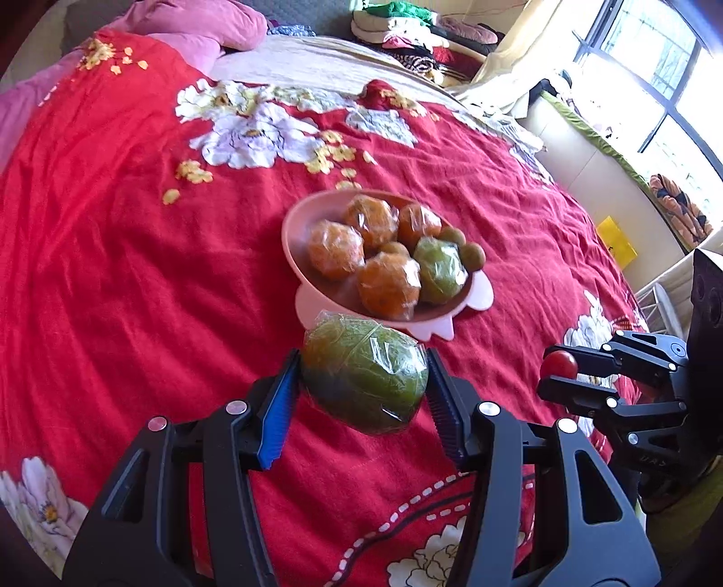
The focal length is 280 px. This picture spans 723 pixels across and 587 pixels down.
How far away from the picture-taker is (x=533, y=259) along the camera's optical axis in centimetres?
26.2

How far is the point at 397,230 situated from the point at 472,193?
0.152 m

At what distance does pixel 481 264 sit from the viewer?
0.675ft

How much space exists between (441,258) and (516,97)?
1865mm

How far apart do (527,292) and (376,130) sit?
0.877 feet

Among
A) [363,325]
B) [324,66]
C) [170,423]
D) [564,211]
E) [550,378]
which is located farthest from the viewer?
[324,66]

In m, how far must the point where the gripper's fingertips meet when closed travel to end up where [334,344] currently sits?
0.037

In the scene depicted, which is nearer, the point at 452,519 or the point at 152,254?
the point at 452,519

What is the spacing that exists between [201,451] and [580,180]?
1939 millimetres

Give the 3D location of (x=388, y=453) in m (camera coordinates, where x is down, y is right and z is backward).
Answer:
(0.093, 0.016, -0.137)

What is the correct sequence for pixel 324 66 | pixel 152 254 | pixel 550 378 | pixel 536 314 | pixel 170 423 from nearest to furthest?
pixel 170 423, pixel 550 378, pixel 152 254, pixel 536 314, pixel 324 66

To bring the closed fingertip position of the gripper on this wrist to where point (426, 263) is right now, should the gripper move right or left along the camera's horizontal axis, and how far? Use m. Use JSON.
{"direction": "right", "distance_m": 0.045}

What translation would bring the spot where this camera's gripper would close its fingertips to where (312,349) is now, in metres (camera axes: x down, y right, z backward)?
(-0.012, -0.018, 0.028)

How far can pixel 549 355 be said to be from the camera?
143mm

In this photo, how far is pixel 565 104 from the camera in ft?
3.727

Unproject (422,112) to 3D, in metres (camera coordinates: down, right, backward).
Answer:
(-0.298, 0.103, -0.395)

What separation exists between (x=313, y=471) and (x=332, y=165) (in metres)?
0.260

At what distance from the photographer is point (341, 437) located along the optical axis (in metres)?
0.136

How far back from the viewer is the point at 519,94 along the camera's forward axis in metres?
1.231

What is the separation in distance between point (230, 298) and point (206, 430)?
0.108 meters

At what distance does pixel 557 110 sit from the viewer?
1.176 meters

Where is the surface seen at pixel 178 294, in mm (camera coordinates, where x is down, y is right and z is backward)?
(3, -118, -152)

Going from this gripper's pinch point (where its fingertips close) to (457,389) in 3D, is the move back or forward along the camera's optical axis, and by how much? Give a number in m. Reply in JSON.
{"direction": "back", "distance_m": 0.041}

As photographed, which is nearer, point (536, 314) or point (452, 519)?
point (452, 519)

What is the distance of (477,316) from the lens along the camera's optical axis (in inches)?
7.88

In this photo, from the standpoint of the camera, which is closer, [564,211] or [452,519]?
[452,519]

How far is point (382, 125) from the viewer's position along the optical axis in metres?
0.339
